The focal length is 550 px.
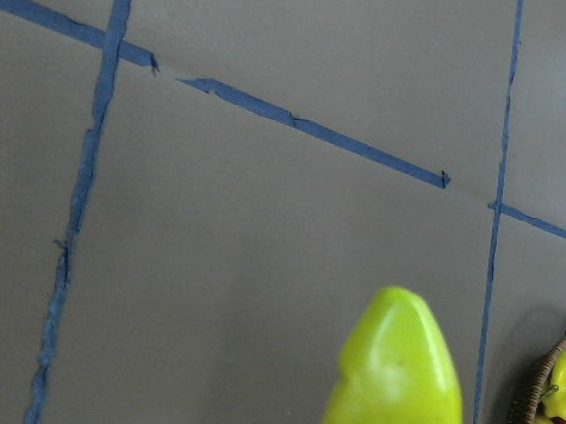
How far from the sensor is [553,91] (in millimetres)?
613

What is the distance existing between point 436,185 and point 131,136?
0.902 feet

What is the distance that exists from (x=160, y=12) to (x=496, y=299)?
1.323 ft

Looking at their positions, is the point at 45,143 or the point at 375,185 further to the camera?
the point at 375,185

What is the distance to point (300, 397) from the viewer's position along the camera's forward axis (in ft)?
1.250

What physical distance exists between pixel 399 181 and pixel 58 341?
0.917 ft

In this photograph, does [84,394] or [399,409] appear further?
[84,394]

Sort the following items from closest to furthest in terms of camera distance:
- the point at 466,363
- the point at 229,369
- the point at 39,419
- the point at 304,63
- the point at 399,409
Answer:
the point at 399,409 → the point at 39,419 → the point at 229,369 → the point at 304,63 → the point at 466,363

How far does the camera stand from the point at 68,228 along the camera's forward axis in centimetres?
29.0

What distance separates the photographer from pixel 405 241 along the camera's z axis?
0.452 meters

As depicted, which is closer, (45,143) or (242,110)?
(45,143)

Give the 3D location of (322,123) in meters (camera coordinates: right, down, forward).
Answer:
(0.028, -0.064, 0.397)

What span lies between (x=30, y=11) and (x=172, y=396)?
0.712 ft

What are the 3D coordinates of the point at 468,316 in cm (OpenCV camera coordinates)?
(17.3, 9.7, 50.5)

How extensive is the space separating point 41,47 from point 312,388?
0.888ft

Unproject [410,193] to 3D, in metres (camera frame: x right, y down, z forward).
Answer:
(0.106, -0.015, 0.456)

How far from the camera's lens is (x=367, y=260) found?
42.4 centimetres

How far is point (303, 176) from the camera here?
0.386 metres

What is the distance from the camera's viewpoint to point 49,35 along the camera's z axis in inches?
11.26

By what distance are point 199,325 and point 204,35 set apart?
175mm

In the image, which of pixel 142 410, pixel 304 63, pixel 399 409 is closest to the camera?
pixel 399 409

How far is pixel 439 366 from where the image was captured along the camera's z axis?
21.0cm

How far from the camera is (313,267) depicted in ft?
1.282
